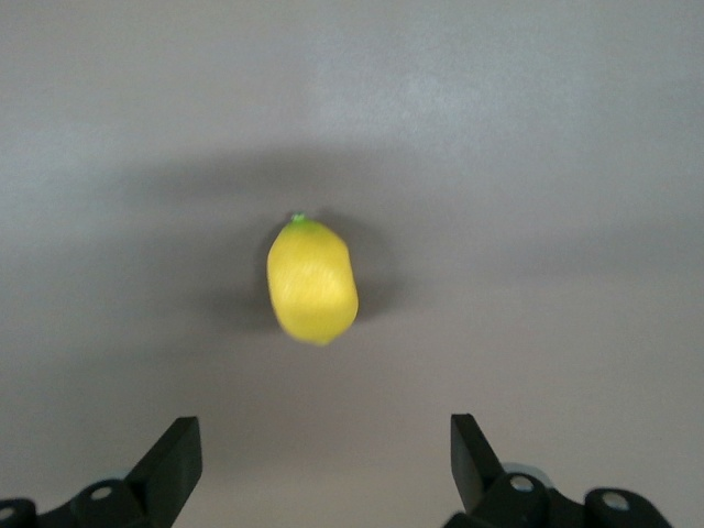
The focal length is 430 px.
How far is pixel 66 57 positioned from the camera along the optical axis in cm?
29.2

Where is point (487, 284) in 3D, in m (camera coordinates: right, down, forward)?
(0.106, 0.015, 0.340)

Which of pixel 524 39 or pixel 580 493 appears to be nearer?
pixel 524 39

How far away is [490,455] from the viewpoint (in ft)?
0.392

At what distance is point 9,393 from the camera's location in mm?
369

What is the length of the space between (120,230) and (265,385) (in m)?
0.172

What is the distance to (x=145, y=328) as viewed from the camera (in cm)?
35.1

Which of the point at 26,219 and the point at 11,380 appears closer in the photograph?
the point at 26,219

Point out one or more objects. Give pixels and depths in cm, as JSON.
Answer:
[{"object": "small oval bright yellow lemon", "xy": [312, 281], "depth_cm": 28.8}]

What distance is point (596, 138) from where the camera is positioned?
30.7 centimetres

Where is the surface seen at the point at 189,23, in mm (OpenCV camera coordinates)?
(-112, -164, 286)

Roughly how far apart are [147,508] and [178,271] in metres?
0.249

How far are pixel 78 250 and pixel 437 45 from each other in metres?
0.309

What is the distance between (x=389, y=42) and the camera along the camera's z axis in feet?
0.950

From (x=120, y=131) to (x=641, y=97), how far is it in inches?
14.73

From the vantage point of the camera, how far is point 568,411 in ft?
1.226

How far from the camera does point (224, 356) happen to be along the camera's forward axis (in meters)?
0.359

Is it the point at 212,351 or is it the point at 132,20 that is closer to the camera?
the point at 132,20
